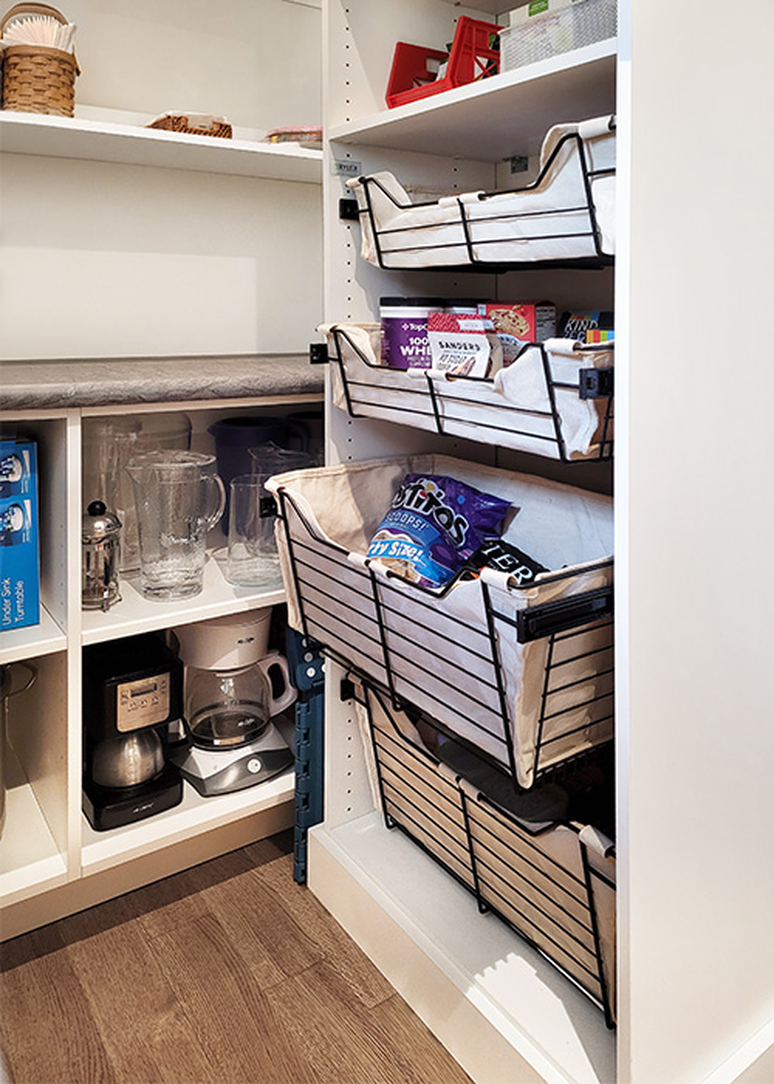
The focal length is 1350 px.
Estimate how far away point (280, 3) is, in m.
2.609
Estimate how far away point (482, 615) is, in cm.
172.8
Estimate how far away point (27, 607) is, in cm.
212.1
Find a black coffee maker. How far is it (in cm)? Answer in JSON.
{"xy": [130, 730], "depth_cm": 225.6}
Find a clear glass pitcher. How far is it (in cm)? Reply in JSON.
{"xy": [175, 519], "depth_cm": 227.6}
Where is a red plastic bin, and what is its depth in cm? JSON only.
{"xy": [457, 72], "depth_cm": 197.4}
